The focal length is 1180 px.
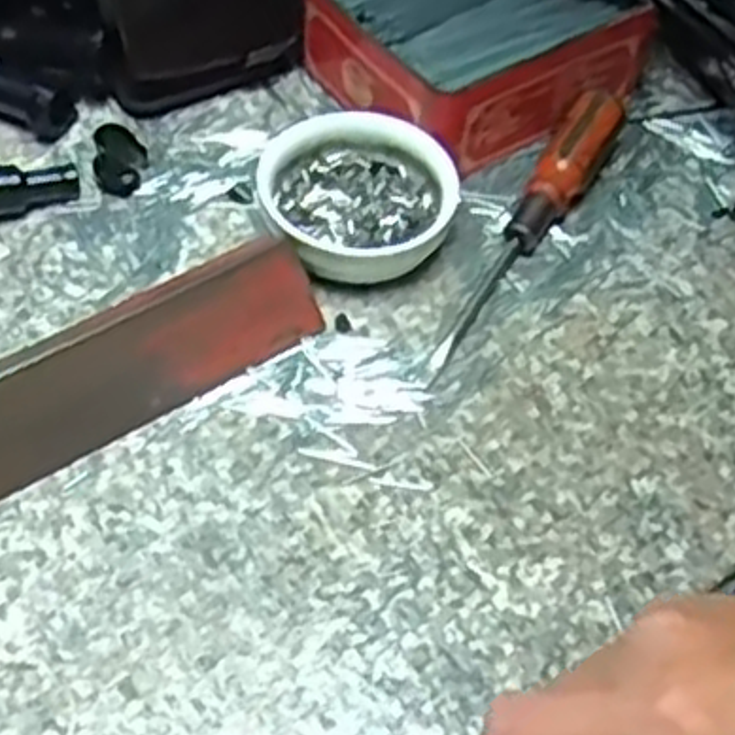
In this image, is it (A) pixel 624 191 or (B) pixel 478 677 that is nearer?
(B) pixel 478 677

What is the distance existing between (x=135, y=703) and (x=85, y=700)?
0.55 inches

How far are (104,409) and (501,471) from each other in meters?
0.13

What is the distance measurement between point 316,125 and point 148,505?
0.547ft

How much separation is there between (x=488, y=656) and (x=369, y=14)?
0.871 ft

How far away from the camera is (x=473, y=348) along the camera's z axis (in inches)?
16.74

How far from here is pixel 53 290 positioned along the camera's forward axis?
1.405 ft

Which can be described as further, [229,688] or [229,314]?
[229,314]

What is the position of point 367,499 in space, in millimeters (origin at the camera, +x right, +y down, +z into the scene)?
(0, 43, 383)

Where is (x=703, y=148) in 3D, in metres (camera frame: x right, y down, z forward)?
(0.143, -0.093, 0.502)

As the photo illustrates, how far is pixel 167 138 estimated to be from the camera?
1.581ft

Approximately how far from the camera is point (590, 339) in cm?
43.3

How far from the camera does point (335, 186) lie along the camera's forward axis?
1.513 feet

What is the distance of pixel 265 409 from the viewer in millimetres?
403

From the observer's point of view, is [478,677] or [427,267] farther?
[427,267]

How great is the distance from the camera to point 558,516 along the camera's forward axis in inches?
15.13

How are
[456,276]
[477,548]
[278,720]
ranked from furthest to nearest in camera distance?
[456,276] → [477,548] → [278,720]

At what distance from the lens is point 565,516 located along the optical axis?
385 millimetres

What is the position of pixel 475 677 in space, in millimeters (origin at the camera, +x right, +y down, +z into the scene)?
(31, 90, 348)

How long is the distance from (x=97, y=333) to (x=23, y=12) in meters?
0.19

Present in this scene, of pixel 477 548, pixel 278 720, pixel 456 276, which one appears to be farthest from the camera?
pixel 456 276

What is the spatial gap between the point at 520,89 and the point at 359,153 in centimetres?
6.7

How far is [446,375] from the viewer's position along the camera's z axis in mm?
417
